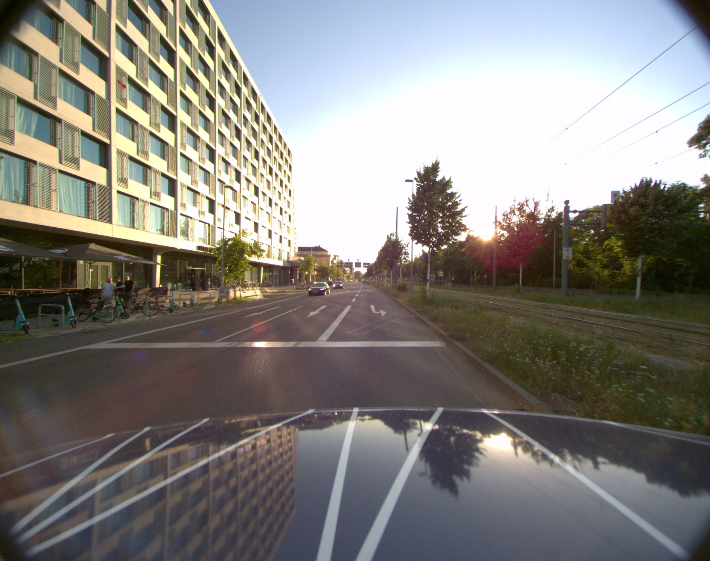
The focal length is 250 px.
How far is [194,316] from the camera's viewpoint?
1295 centimetres

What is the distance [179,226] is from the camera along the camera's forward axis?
74.0 ft

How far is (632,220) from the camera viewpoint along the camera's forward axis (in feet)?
41.7

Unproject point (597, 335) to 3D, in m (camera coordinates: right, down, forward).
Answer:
(6.95, 1.50, 7.20)

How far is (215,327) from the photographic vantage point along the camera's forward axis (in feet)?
31.5

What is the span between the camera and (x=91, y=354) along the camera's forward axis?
6.21 metres

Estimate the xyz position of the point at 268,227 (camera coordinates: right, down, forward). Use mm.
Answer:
(-15261, -9721, 43287)

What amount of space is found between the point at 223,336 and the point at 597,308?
18.2 m

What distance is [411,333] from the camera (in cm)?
784

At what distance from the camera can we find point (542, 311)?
12463 mm

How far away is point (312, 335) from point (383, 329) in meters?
2.39

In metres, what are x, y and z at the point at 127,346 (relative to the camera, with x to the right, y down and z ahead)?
(-6.41, 1.77, 6.98)

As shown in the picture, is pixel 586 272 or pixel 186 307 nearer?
pixel 186 307

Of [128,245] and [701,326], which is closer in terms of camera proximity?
[701,326]

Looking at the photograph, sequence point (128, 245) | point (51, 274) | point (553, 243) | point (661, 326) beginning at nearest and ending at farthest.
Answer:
point (661, 326) → point (128, 245) → point (51, 274) → point (553, 243)

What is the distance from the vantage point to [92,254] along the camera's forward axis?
43.5 ft

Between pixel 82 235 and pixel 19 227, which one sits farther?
pixel 82 235

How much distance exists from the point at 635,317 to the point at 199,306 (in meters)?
22.9

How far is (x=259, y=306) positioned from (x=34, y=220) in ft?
38.5

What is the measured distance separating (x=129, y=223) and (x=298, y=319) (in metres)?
17.2

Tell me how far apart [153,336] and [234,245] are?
11.3 metres

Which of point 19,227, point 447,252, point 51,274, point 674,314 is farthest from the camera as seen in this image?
point 447,252

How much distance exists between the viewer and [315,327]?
898 cm
